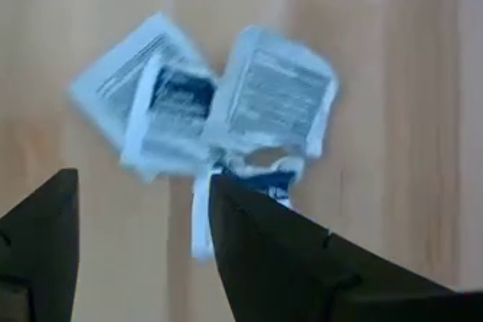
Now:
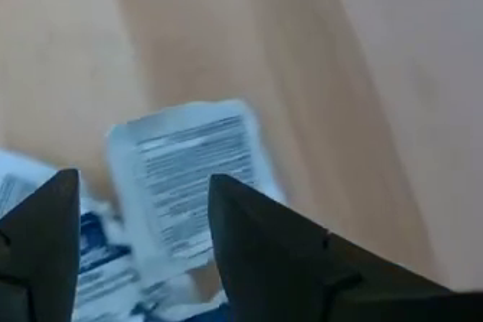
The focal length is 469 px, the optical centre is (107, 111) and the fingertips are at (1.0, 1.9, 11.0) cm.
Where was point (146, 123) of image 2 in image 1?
[269, 39]
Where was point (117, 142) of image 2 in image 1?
[246, 38]
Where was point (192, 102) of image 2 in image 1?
[303, 46]
